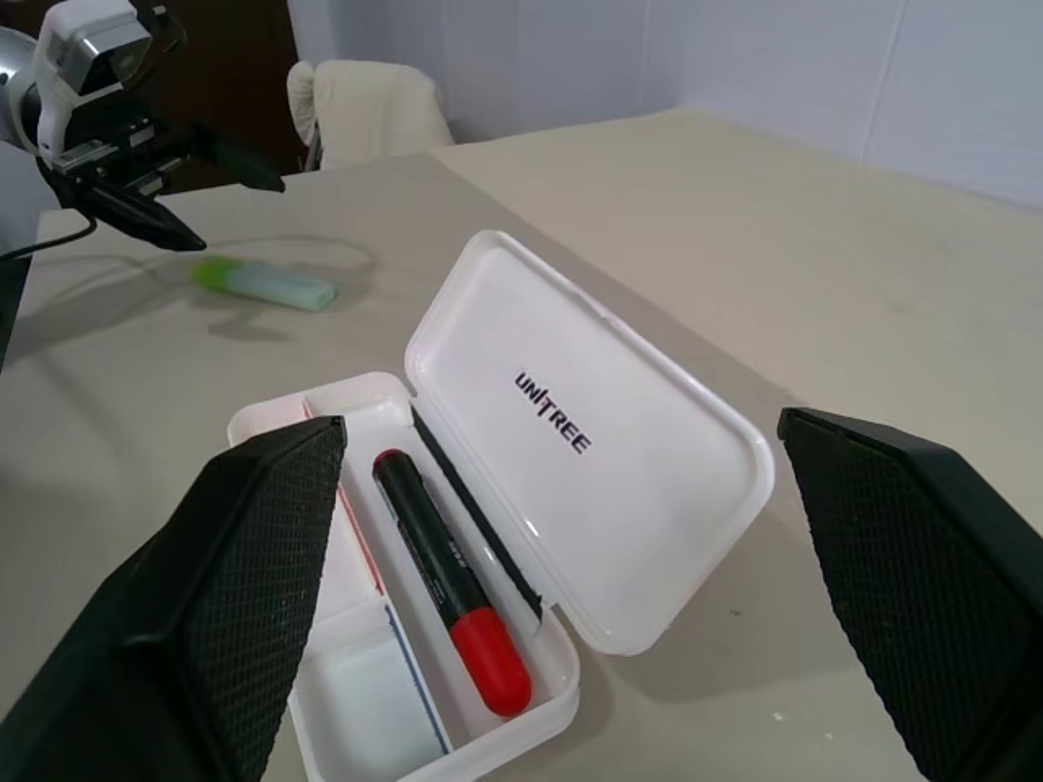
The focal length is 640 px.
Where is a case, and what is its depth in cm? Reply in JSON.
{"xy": [610, 471], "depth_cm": 23.8}
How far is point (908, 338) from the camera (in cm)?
40.4
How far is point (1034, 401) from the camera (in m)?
0.346
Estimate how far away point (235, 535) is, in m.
0.064
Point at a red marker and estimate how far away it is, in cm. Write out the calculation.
Location: (479, 636)
Opposite edges: (430, 594), (472, 571)
Apparent span = √((472 - 430)² + (594 - 571)²) = 48 px
Physical span ≈ 1.7 cm
Depth = focal length × physical span / apparent span = 640 × 1.7 / 48 = 22.7 cm
